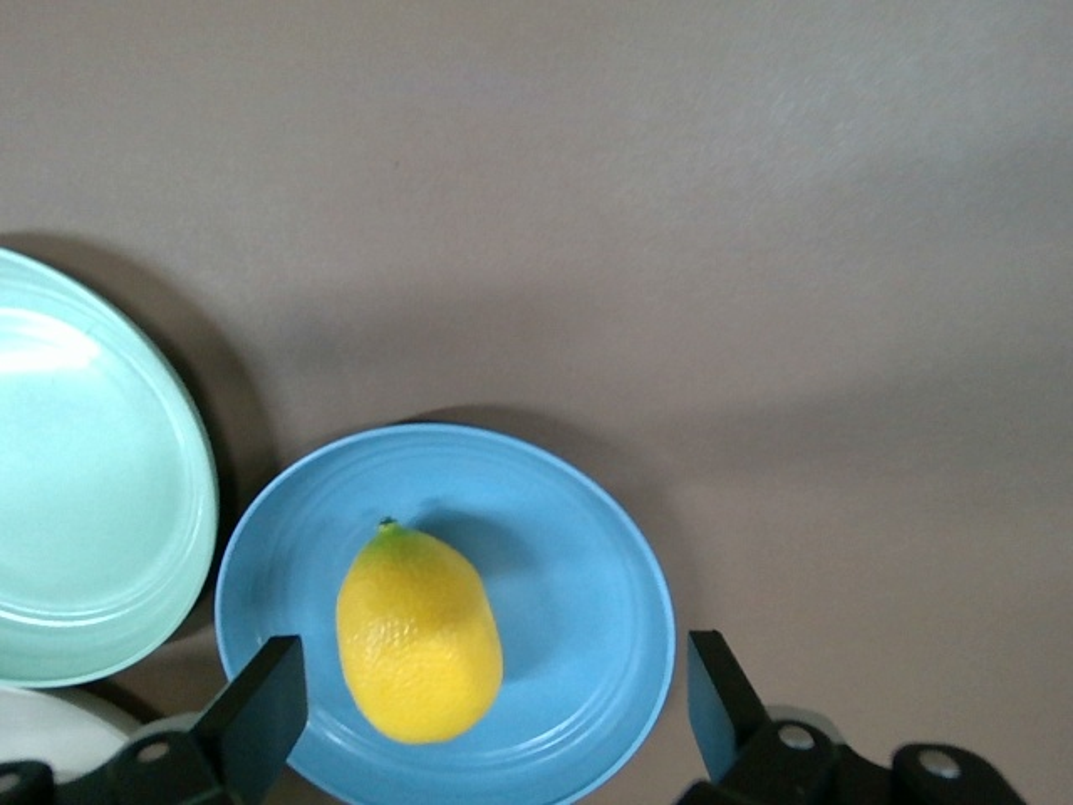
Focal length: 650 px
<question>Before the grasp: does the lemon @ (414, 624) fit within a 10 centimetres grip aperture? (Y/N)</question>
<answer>Y.</answer>
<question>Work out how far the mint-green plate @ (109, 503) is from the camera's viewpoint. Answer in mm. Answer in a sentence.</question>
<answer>The mint-green plate @ (109, 503) lies at roughly 285 millimetres from the camera.</answer>
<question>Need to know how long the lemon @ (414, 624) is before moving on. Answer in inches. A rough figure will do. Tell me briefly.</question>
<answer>Measured end to end, the lemon @ (414, 624) is approximately 3 inches.</answer>
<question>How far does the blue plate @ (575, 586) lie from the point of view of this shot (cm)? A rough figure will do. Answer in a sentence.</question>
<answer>The blue plate @ (575, 586) appears at a camera distance of 28 centimetres.</answer>
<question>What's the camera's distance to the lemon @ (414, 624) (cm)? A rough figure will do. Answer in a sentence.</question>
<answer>The distance from the camera to the lemon @ (414, 624) is 24 centimetres.</answer>
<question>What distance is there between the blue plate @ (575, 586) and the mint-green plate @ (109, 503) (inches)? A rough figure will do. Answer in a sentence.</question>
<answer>The segment joining the blue plate @ (575, 586) and the mint-green plate @ (109, 503) has a length of 8 inches.</answer>
